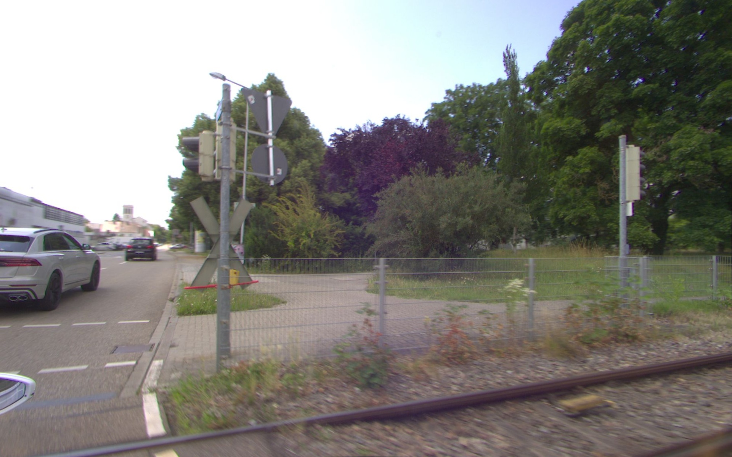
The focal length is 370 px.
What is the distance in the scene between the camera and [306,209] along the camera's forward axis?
18.5m

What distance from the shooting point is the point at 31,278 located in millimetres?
7167

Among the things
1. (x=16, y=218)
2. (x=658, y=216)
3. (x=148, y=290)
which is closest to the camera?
(x=148, y=290)

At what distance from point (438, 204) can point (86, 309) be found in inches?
391

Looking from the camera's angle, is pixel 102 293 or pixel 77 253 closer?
pixel 77 253

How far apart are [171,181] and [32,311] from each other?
27.0 m

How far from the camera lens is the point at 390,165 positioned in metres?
18.8

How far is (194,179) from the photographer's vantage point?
103 ft

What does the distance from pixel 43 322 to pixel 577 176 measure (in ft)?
71.4

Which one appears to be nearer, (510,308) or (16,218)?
(510,308)

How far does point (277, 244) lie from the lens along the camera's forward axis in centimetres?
1724

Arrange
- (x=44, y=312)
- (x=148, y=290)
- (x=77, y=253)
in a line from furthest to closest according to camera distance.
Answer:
(x=148, y=290), (x=77, y=253), (x=44, y=312)

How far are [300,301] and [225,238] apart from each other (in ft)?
16.1

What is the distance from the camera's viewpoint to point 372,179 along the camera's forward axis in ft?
66.6

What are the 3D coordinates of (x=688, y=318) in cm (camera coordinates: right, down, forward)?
(645, 160, 751)

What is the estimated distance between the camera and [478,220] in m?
13.1

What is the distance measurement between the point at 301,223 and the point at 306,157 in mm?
17681

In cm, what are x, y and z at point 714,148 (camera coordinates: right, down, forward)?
(1642, -396, 1767)

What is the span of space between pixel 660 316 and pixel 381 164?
46.7 ft

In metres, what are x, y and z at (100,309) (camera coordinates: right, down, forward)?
(-5.82, 1.55, 8.19)

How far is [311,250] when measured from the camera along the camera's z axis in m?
17.7

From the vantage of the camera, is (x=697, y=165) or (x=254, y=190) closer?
(x=697, y=165)

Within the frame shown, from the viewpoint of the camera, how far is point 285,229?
1772 cm
